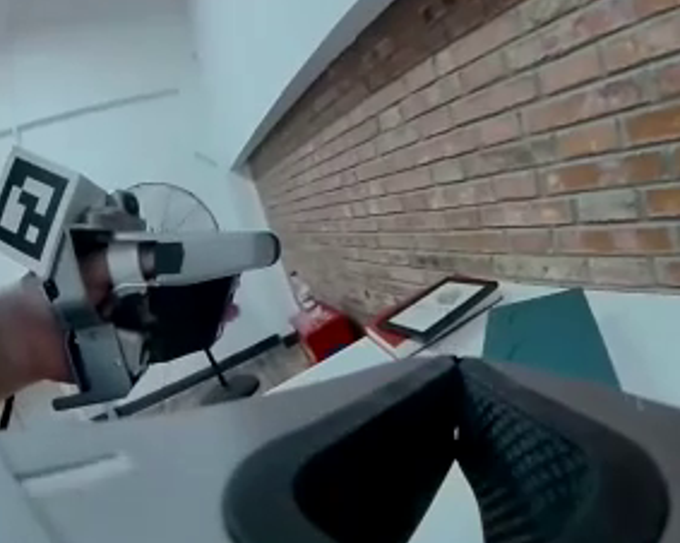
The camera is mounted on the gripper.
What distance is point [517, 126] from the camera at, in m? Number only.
0.559

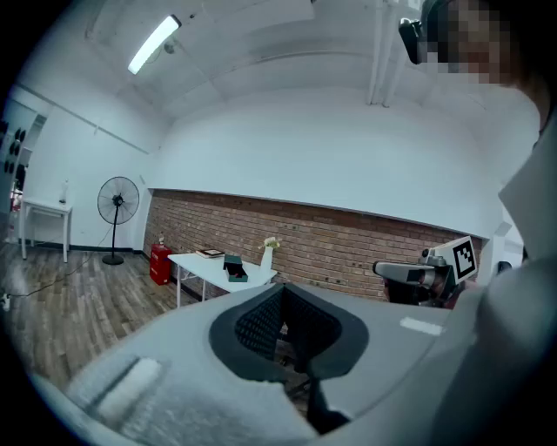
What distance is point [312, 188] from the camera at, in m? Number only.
1.124

